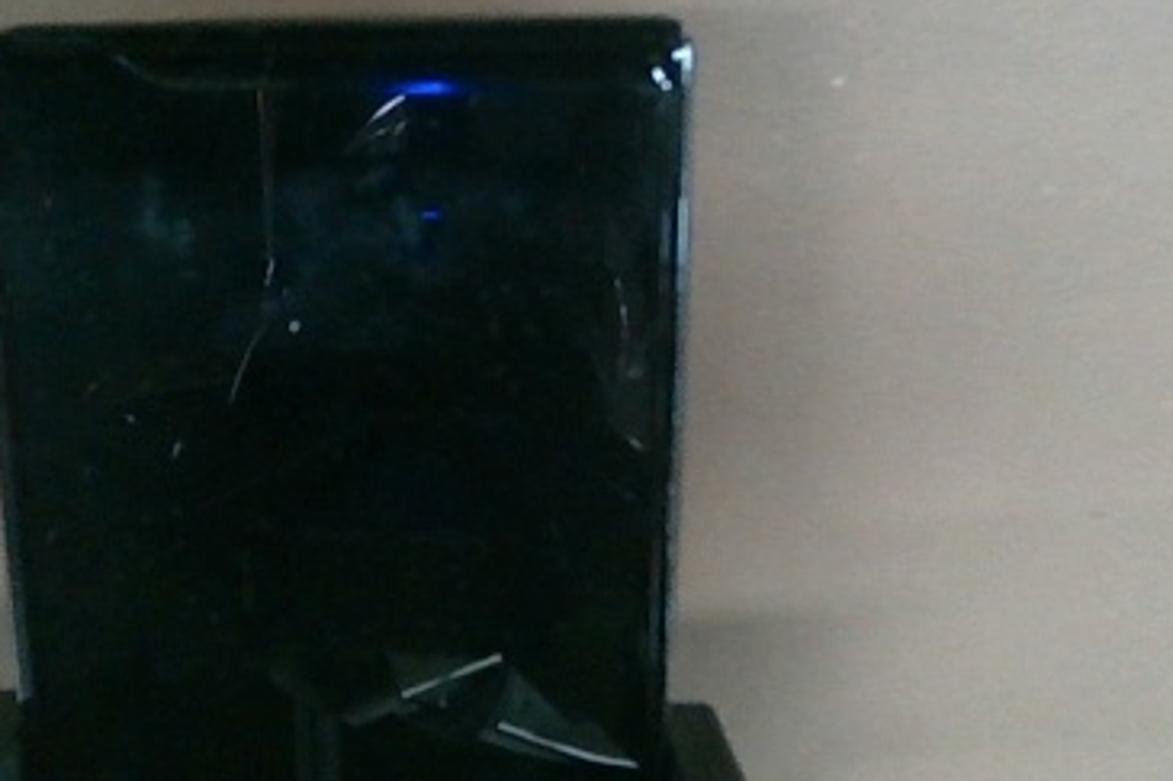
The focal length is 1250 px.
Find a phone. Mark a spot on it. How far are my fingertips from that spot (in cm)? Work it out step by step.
Where the fingertips would meet: pixel (363, 747), depth: about 16.4 cm
Phone: pixel (332, 281), depth: about 12.4 cm
Forward = object depth - fingertip depth = 12.4 - 16.4 = -4.0 cm
Right of the fingertips: about 0.0 cm
Down from the fingertips: about -6.1 cm
Total distance = sqrt(forward^2 + right^2 + down^2) = sqrt((-4.0)^2 + 0.0^2 + (-6.1)^2) = 7.3 cm
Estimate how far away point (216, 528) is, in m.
0.131
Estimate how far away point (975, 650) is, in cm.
16.3
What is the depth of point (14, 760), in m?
0.137
